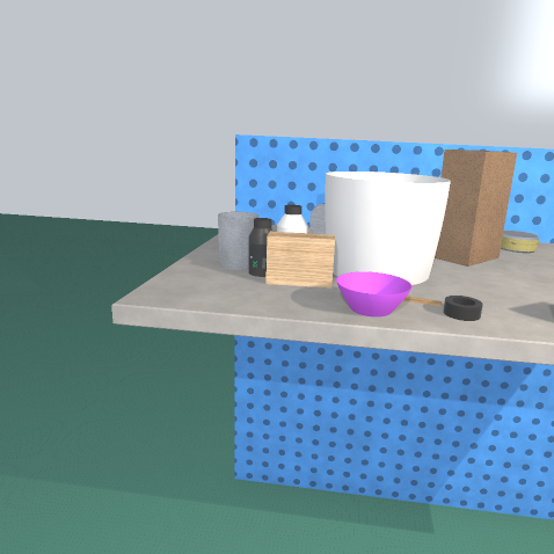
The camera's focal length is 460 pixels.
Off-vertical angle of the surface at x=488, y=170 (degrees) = 1°
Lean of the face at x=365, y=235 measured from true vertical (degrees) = 5°
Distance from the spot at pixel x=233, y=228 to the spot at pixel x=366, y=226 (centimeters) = 22.4 centimetres
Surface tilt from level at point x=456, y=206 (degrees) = 90°
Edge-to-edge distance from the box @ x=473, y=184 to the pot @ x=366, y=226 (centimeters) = 6.9 centimetres
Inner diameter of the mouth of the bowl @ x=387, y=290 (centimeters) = 10.0 centimetres
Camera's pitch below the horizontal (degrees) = 17°
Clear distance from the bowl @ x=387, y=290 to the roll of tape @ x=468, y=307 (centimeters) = 5.3 centimetres
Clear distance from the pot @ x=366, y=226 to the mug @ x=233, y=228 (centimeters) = 10.2 centimetres
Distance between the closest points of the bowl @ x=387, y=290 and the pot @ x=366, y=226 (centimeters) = 5.6 centimetres
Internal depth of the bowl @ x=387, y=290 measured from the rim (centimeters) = 3.5 centimetres
